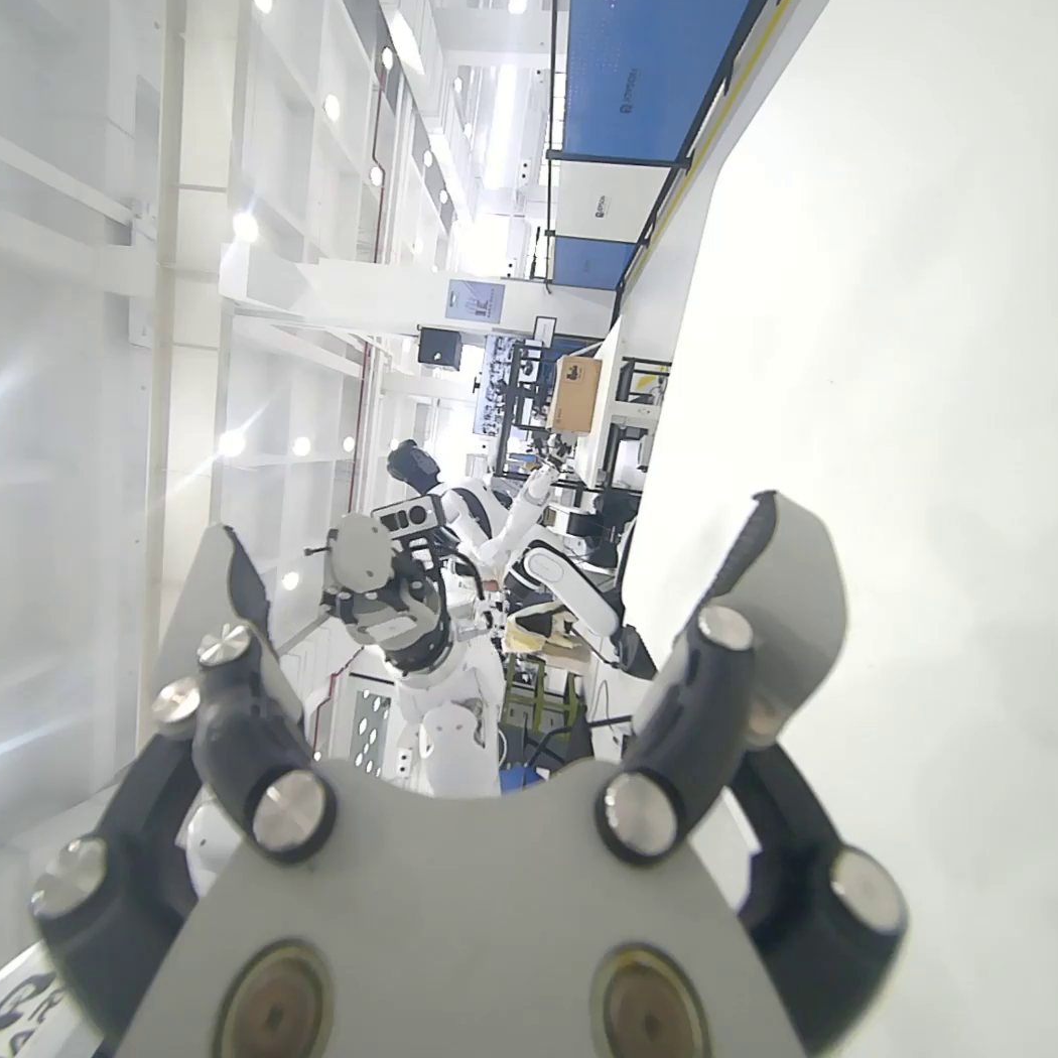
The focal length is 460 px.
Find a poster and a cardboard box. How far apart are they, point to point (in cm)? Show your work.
Poster: pixel (470, 298), depth ≈ 514.3 cm
Cardboard box: pixel (578, 379), depth ≈ 166.5 cm
Offset in the image plane ≈ 195.1 cm
Depth offset = 514.3 - 166.5 = 347.8 cm
Total distance = √(offset in the image plane² + depth offset²) = √(195.1² + 347.8²) = 398.8 cm
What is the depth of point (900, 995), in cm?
16.2
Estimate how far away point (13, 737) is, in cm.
361.6
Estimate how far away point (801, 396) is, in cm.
29.6
